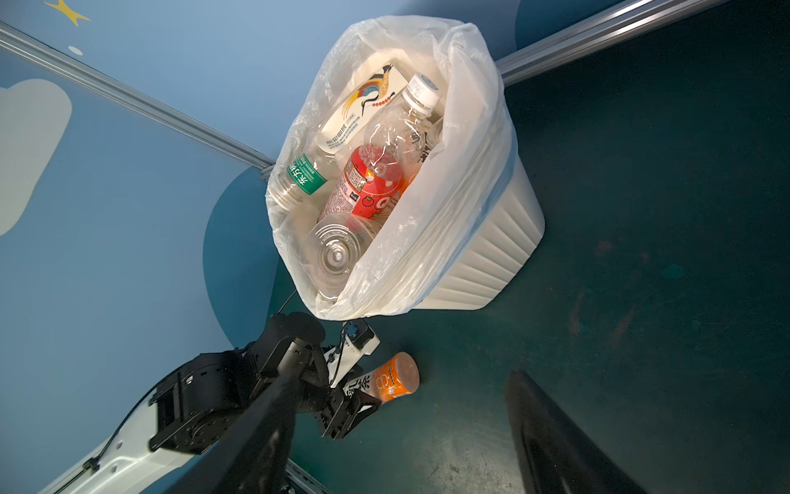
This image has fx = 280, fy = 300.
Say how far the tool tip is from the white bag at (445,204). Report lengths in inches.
5.0

